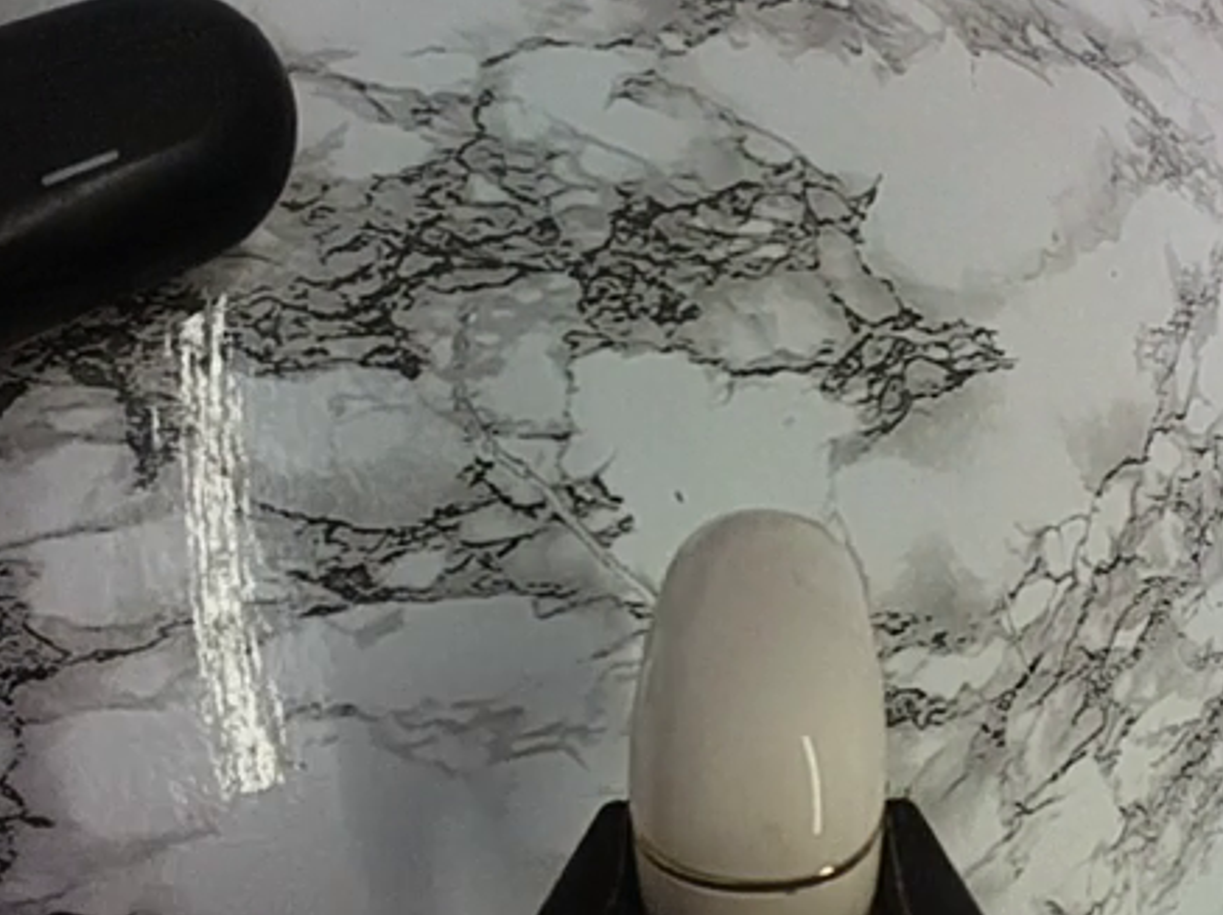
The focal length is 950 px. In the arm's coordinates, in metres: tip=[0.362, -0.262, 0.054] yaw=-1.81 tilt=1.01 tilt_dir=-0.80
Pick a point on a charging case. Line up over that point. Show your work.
Charging case: pixel (46, 166)
Where the gripper would land: (555, 804)
Offset right in the picture ~ -0.083 m
Offset up in the picture ~ 0.067 m
Picture right, in the arm's axes = (cos(yaw), sin(yaw)) = (cos(-1.81), sin(-1.81)) = (-0.237, -0.972)
Picture up, in the arm's axes = (-sin(yaw), cos(yaw)) = (0.972, -0.237)
Move = offset right * picture right + offset up * picture up = -0.083 * (-0.237, -0.972) + 0.067 * (0.972, -0.237) = (0.085, 0.065) m
Goal = tip + move = (0.362, -0.262) + (0.085, 0.065) = (0.447, -0.197) m
Length of the move = sqrt(0.085**2 + 0.065**2) = 0.107 m
Lined up to begin with (within 0.02 m)? 0.107 >= 0.02, so no
